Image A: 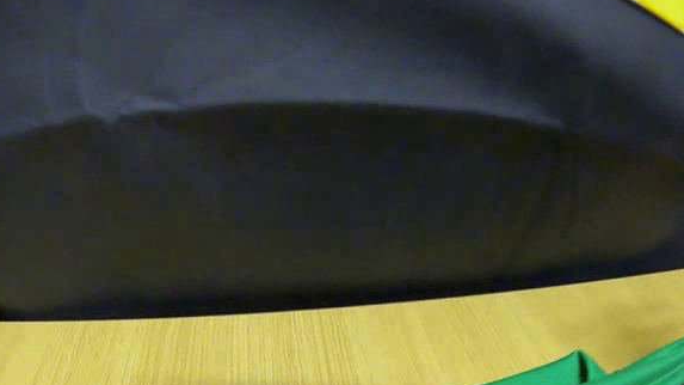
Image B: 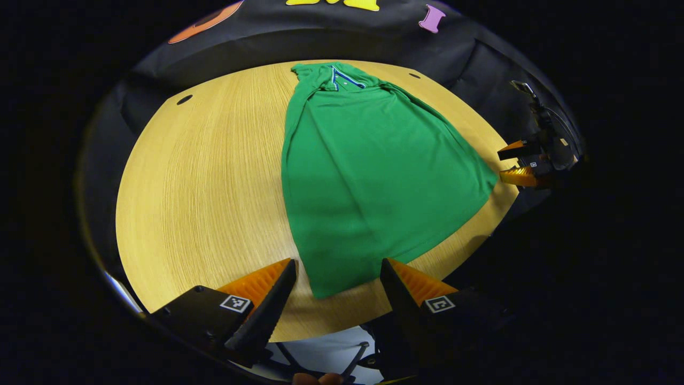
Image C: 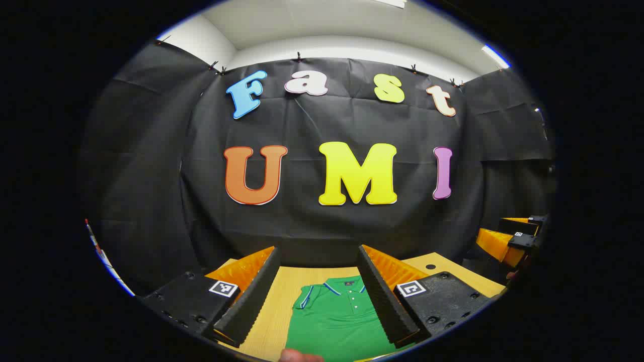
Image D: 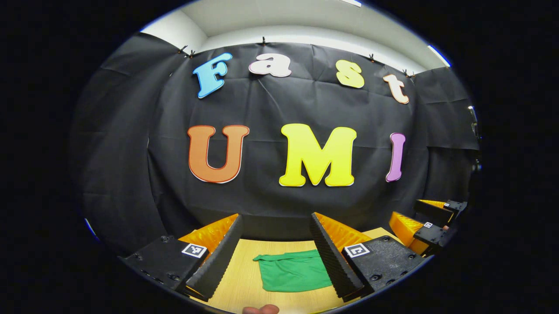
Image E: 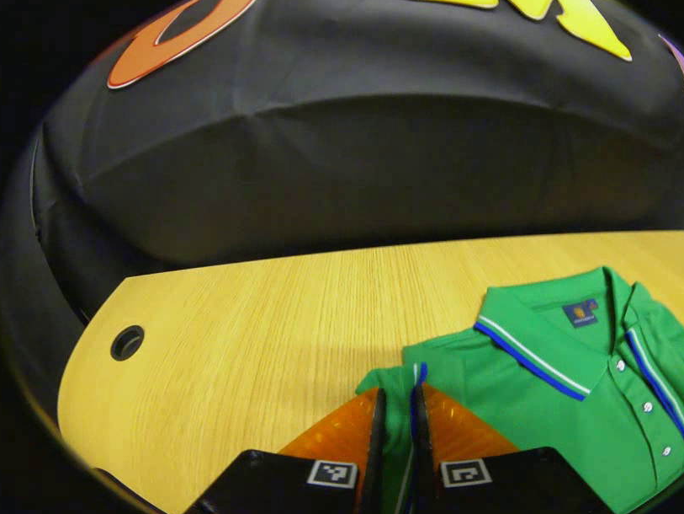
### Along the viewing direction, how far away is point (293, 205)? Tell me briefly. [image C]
Close to 24.8 in.

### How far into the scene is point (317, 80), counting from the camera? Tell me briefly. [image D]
Around 22.5 in.

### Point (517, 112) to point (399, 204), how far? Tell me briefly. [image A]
Approximately 4.6 in.

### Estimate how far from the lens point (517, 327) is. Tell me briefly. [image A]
Looks like 10.7 in.

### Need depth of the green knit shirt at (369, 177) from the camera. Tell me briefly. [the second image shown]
8.0 in, roughly.

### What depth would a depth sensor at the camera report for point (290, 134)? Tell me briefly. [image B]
8.4 in from the camera.

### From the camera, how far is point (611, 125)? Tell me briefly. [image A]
Close to 10.5 in.

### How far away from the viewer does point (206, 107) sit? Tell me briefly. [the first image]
I'd say 8.5 in.

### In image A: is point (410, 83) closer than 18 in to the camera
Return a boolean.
true

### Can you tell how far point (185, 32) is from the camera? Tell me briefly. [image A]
It's roughly 7.6 in from the lens.

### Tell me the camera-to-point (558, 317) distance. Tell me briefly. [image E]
That's 6.1 in.

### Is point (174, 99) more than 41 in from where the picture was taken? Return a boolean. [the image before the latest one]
false

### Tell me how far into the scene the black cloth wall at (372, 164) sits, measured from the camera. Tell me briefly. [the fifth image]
Maybe 9.5 in.

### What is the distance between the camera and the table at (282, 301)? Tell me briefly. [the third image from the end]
The depth is 14.7 in.

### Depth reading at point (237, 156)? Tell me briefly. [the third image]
24.9 in, roughly.

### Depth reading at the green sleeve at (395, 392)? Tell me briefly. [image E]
I'd estimate 5.0 in.

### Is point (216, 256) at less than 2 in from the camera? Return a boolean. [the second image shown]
false

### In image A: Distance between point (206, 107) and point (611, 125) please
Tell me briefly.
Around 12.2 in.

